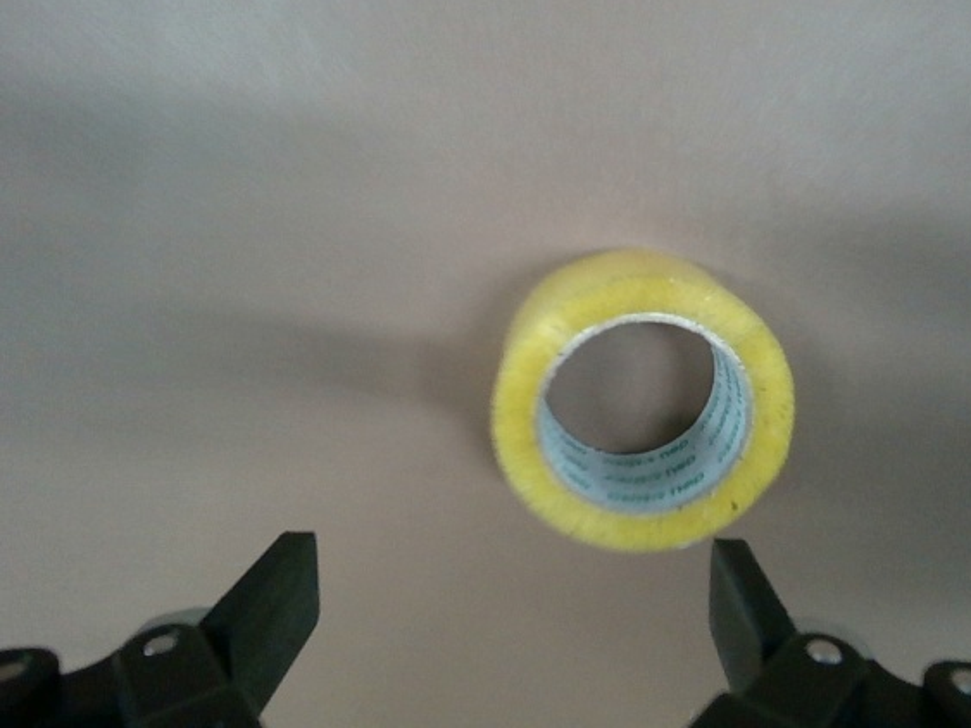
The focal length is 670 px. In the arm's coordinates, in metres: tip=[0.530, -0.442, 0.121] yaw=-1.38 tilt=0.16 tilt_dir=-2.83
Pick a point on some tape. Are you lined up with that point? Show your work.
Tape: at (668, 495)
Spot straight below the gripper: (522, 458)
Gap right in the image ≈ 0.052 m
Gap up in the image ≈ -0.023 m
Image right, in the arm's axes = (cos(yaw), sin(yaw)) = (cos(-1.38), sin(-1.38)) = (0.190, -0.982)
Image up, in the arm's axes = (-sin(yaw), cos(yaw)) = (0.982, 0.190)
Move = gap right * image right + gap up * image up = 0.052 * (0.190, -0.982) + (-0.023) * (0.982, 0.190) = (-0.013, -0.055) m
New position = tip + move = (0.530, -0.442) + (-0.013, -0.055) = (0.517, -0.497) m
Length of the move = sqrt((-0.013)^2 + (-0.055)^2) = 0.057 m
Lined up (within 0.02 m)? 0.057 >= 0.02, so no
